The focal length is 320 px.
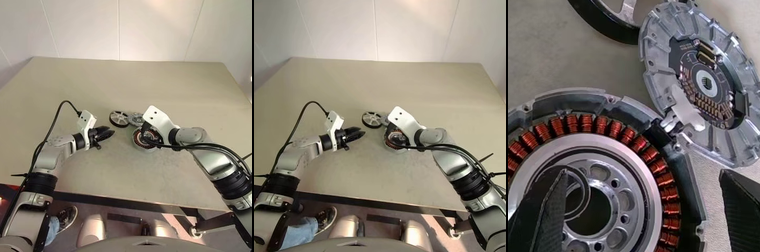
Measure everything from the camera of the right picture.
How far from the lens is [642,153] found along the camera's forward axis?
0.13 m

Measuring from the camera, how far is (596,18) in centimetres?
15.0

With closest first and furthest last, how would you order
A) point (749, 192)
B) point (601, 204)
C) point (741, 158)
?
point (749, 192), point (601, 204), point (741, 158)

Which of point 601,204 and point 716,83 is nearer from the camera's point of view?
point 601,204

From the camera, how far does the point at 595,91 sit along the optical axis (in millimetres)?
126

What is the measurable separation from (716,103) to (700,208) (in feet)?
0.20

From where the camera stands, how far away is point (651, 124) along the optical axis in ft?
0.43

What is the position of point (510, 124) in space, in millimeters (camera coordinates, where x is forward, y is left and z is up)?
(113, 45, 1)

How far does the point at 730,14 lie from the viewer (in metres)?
0.21

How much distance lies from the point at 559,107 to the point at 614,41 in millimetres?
66

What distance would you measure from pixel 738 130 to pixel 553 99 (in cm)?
9.3

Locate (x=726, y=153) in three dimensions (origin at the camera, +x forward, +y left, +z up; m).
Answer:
(0.144, -0.041, -0.012)

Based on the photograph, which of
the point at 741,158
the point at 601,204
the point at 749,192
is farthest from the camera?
the point at 741,158

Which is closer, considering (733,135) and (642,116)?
(642,116)

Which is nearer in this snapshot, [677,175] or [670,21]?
[677,175]

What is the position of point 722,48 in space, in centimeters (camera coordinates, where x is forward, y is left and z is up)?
(18.5, -5.0, 4.4)

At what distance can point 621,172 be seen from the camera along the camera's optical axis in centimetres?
12.2

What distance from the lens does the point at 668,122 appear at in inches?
5.09

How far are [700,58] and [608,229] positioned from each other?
0.340 feet

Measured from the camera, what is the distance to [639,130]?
14.0 centimetres

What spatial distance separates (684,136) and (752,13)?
0.14 meters

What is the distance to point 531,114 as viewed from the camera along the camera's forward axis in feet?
0.39
